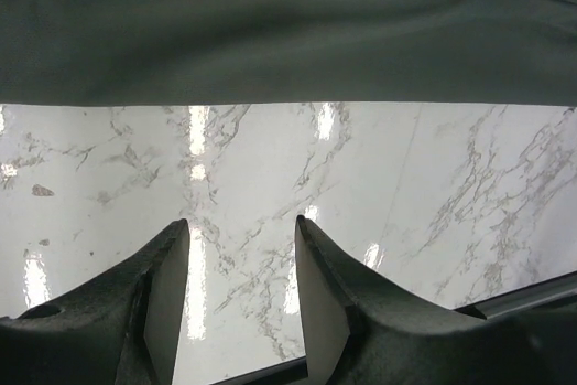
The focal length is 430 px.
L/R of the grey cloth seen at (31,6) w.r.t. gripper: Left
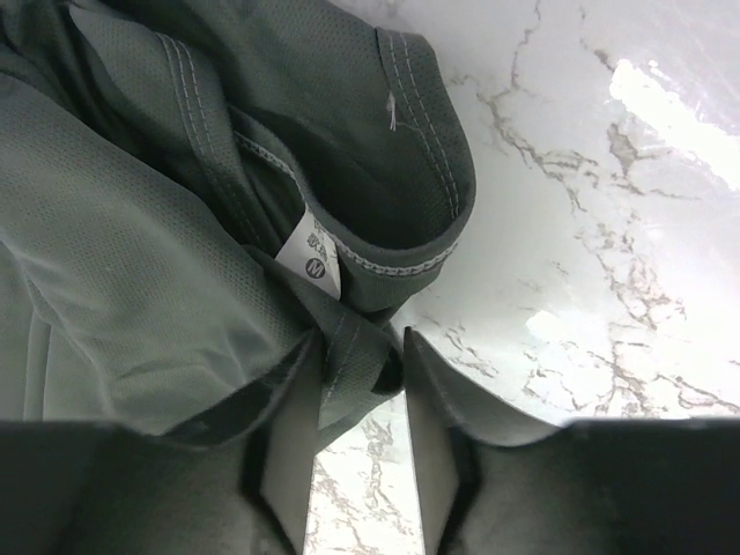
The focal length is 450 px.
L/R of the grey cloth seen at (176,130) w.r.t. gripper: Left
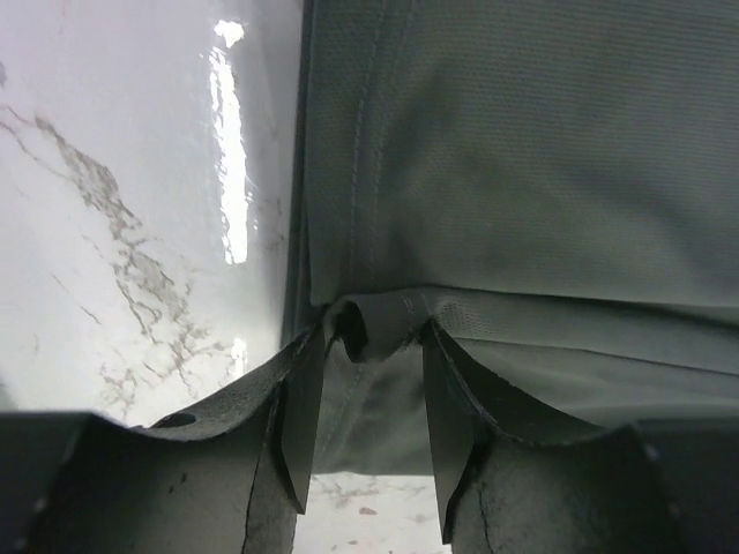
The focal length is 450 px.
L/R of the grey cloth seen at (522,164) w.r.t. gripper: Right
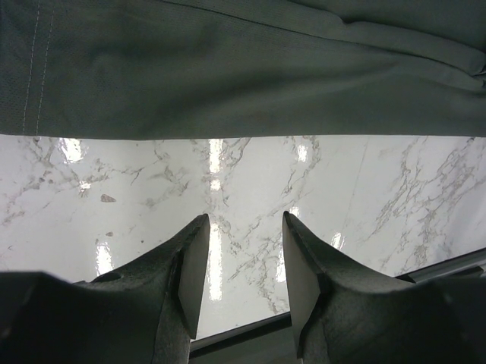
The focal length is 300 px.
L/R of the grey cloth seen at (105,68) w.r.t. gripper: Left
